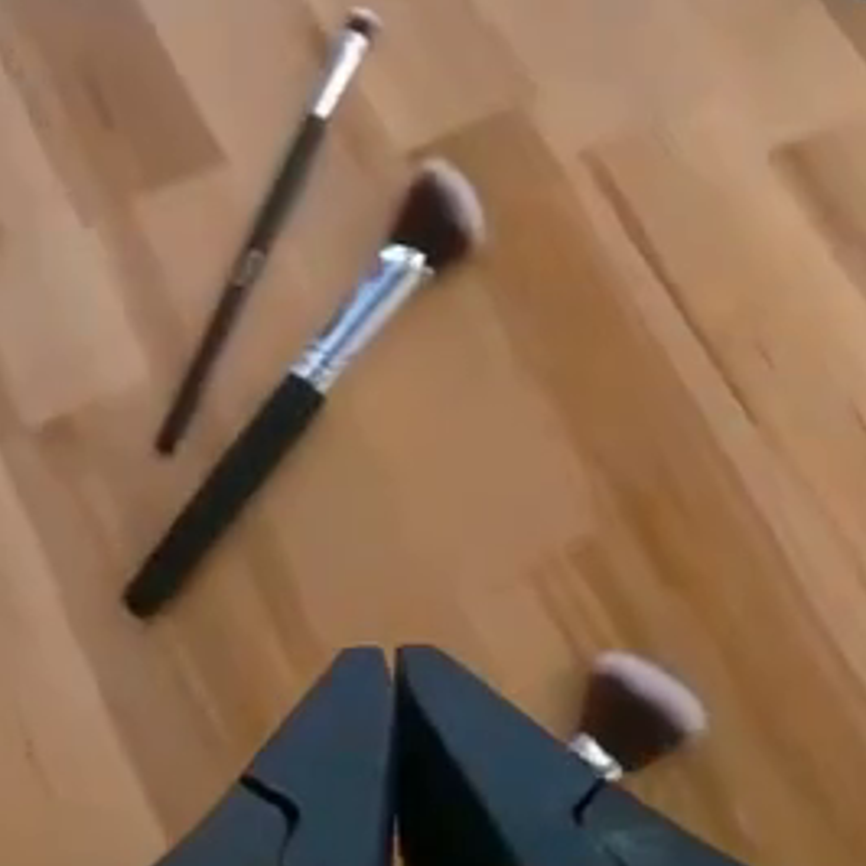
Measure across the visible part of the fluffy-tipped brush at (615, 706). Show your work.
Actual size ≈ 2.4 cm
Opposite edges: (586, 683), (670, 751)
Size in pixels = √((670 - 586)² + (751 - 683)²) = 108 px
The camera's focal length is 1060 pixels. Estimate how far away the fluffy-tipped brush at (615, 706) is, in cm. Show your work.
Depth = focal length × actual size / size in pixels = 1060 × 2.4 / 108 = 23.6 cm
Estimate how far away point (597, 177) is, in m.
0.29
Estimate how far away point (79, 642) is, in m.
0.25
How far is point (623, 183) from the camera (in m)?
0.29
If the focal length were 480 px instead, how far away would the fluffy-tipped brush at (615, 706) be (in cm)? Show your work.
Depth = focal length × actual size / size in pixels = 480 × 2.4 / 108 = 10.7 cm
